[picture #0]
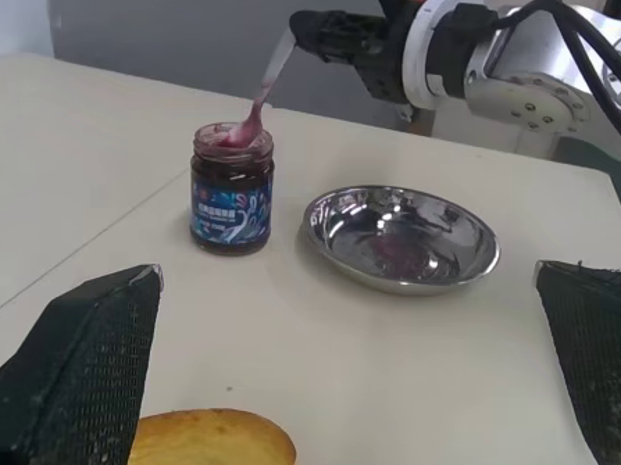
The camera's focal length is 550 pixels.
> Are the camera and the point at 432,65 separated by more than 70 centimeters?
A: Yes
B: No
B
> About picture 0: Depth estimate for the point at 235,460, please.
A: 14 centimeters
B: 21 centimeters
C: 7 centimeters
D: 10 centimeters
B
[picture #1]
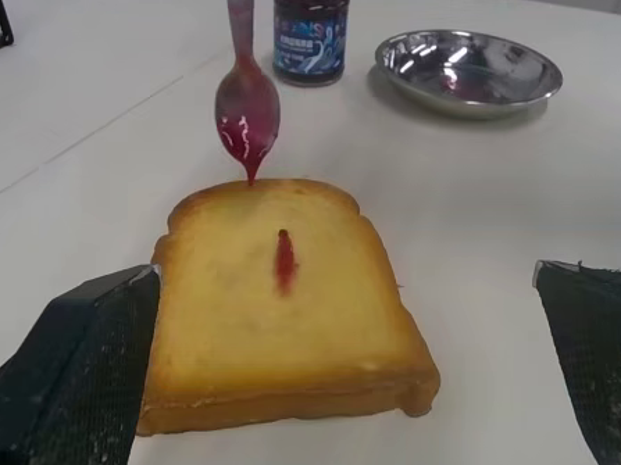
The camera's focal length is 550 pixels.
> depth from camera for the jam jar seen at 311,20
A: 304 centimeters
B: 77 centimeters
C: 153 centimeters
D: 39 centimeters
D
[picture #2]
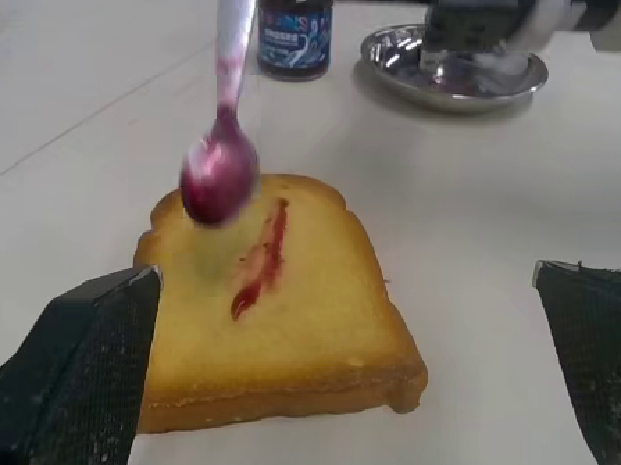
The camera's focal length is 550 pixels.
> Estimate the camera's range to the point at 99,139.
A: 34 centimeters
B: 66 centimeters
A
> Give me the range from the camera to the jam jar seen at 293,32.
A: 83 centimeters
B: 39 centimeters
B
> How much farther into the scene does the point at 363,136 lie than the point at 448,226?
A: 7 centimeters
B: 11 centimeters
A
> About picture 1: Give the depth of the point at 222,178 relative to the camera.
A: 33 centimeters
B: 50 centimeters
A
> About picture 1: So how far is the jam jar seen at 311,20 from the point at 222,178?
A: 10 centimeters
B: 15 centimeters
B
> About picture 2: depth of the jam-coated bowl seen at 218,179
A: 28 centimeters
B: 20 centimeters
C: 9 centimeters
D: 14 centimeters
B
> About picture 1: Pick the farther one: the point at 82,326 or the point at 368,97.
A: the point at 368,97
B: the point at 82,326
A
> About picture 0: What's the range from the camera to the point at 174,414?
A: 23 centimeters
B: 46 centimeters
A
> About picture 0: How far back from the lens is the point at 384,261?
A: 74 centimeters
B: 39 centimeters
B
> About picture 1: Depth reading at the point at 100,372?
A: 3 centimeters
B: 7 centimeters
B
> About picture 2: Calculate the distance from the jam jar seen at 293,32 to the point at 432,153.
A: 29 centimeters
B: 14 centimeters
B
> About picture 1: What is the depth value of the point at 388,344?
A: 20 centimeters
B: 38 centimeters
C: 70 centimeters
A
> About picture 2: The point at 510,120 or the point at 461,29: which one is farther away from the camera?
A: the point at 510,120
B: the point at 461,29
A
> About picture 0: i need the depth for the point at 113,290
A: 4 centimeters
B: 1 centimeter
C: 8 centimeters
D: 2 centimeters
C
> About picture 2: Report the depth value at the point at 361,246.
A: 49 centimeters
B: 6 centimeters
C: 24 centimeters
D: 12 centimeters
C
